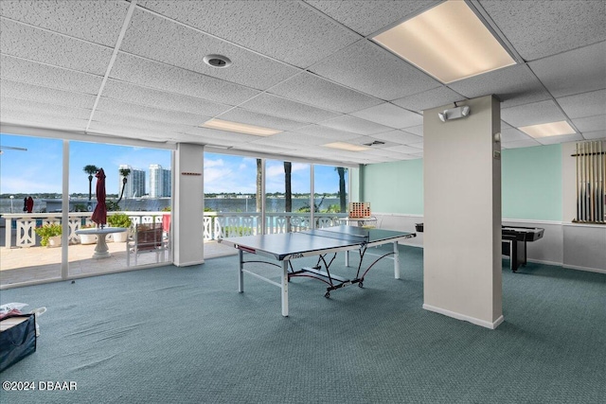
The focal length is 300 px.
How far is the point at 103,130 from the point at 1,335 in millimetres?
3202

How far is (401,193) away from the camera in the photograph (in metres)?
8.42

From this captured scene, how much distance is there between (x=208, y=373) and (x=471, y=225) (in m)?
2.86

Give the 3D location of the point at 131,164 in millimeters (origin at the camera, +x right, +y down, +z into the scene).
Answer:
(-6286, -1385, 10812)

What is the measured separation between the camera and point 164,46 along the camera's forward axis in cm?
200

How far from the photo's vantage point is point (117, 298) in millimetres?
3971

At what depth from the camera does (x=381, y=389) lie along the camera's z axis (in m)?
2.06

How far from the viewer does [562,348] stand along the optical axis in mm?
2619

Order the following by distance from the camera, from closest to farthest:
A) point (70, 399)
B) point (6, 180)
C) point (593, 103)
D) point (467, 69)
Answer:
point (70, 399) < point (467, 69) < point (593, 103) < point (6, 180)

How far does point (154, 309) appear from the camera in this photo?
11.7 ft

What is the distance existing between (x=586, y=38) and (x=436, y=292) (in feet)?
8.70

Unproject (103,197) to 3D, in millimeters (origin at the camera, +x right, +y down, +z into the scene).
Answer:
(-3958, -94, 5871)

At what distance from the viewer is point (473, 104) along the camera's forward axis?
3.10 metres

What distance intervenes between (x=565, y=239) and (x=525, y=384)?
4.95 meters

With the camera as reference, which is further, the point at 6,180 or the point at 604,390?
the point at 6,180

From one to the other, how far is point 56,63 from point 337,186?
10969 millimetres

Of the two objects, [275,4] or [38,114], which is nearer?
[275,4]

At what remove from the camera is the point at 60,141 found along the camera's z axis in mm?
5016

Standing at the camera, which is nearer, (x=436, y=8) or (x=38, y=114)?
(x=436, y=8)

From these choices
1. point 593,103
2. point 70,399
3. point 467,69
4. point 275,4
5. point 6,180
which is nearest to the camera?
point 275,4

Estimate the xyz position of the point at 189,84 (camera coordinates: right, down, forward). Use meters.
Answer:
(-1.03, -1.07, 2.70)

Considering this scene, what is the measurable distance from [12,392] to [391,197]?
26.9ft

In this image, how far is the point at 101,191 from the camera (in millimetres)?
5844
